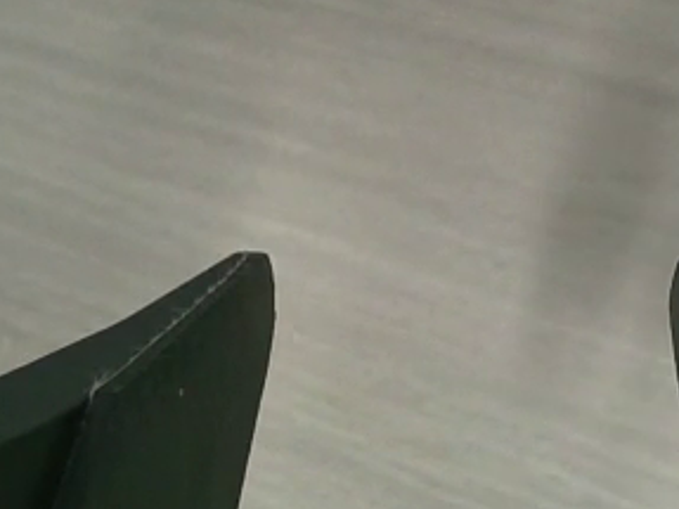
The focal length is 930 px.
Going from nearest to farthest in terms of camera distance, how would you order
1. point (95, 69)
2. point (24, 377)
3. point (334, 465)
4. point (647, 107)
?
point (24, 377) → point (647, 107) → point (334, 465) → point (95, 69)

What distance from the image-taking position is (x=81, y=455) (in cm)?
8.7

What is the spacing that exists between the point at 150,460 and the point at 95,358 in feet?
0.040

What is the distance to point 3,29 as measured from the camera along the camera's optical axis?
1.260 ft

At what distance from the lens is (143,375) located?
100 millimetres

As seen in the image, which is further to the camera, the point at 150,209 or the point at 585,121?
the point at 150,209

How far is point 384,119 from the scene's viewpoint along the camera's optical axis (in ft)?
1.051

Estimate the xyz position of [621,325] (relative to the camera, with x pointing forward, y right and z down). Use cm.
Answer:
(29.2, 9.0, 2.3)

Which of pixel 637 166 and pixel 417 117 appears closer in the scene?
pixel 637 166

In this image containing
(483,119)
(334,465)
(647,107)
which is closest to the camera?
(647,107)

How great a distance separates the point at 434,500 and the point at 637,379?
3.23 inches

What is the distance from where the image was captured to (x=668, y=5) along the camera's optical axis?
0.278m

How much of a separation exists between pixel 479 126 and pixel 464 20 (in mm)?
37

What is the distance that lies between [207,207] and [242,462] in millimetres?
220

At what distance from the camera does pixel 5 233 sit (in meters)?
0.389

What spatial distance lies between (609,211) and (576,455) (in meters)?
0.080

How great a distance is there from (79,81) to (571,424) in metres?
0.225

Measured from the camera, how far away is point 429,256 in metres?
0.317

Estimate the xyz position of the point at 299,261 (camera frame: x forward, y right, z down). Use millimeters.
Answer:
(337, -13, 2)

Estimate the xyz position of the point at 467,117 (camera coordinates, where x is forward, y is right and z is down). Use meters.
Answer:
(0.308, 0.043, -0.046)

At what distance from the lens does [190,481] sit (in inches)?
4.57

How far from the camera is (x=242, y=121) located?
0.343 metres
